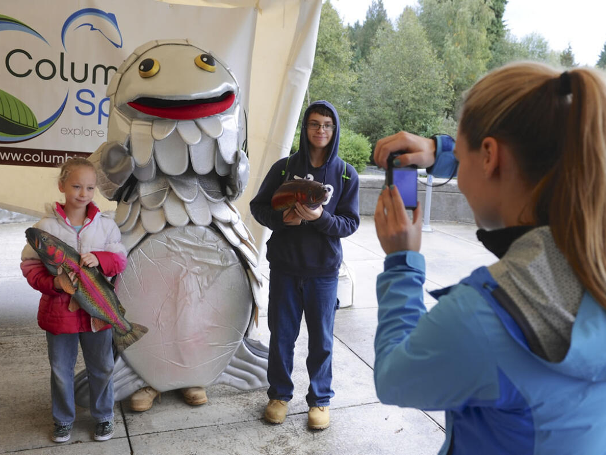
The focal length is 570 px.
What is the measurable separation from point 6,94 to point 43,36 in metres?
0.45

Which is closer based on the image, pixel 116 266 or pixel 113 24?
pixel 116 266

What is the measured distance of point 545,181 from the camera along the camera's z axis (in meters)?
0.84

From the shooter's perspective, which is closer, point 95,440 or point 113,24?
point 95,440

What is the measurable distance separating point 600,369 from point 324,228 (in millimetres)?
1869

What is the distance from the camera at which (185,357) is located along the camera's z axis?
2.74 metres

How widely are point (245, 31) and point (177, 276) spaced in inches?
80.1

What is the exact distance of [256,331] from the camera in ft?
11.1

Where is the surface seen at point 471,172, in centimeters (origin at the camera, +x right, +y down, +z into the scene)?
(28, -9, 93)

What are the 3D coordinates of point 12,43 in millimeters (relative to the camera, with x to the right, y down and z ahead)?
(-1881, -1189, 3717)

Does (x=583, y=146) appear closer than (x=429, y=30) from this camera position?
Yes

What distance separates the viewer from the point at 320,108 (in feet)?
8.81

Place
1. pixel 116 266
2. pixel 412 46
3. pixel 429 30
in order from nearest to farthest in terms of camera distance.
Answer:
pixel 116 266 → pixel 412 46 → pixel 429 30

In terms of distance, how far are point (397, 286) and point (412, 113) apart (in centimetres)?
2119

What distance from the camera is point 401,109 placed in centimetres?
2140

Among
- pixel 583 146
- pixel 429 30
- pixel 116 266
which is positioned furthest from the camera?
pixel 429 30

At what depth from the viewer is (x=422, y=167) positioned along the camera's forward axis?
1.17 meters

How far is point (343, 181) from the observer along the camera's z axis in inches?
109

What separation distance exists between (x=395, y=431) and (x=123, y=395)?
1325 mm

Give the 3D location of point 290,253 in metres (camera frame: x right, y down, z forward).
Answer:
(-0.06, 0.12, 2.69)

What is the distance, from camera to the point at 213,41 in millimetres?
3968

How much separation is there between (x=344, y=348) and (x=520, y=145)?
121 inches

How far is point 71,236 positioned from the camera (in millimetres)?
2351
